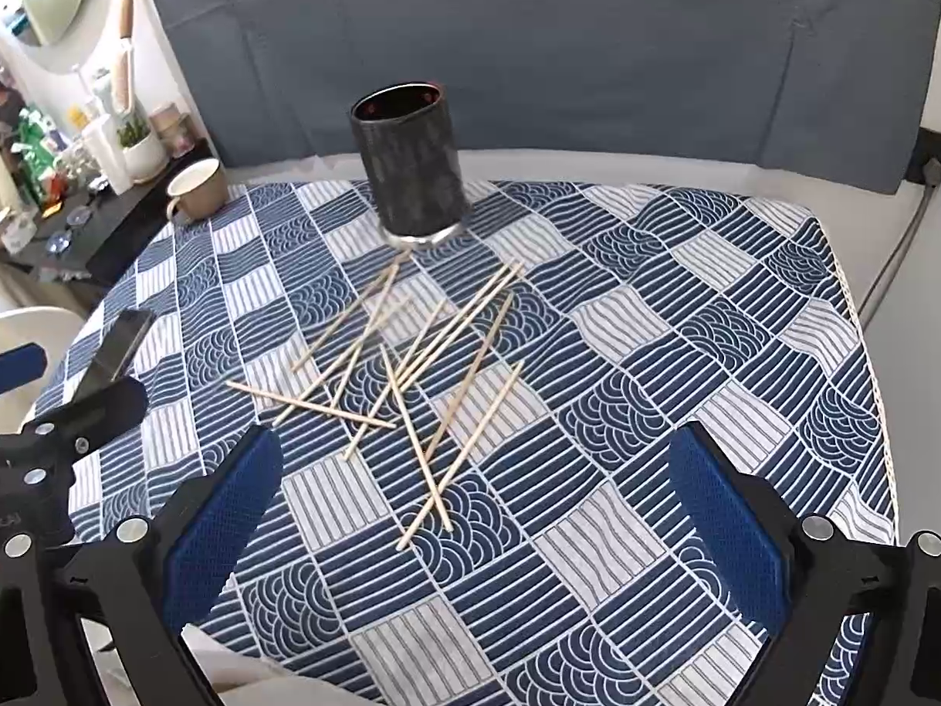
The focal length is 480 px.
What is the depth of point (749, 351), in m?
0.381
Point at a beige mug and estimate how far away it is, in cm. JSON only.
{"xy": [199, 191], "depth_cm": 64.4}
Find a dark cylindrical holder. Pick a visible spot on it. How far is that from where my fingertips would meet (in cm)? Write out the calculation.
Where the fingertips would meet: pixel (475, 425), depth ≈ 12.9 cm
Dark cylindrical holder: pixel (404, 135), depth ≈ 44.8 cm
Forward = object depth - fingertip depth = 44.8 - 12.9 = 31.9 cm
Right of the fingertips ≈ -6.6 cm
Down from the fingertips ≈ -19.3 cm
Straight-line distance = √(forward² + right² + down²) = √(31.9² + (-6.6)² + (-19.3)²) = 37.9 cm
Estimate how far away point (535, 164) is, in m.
0.653
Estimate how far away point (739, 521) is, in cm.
7.3
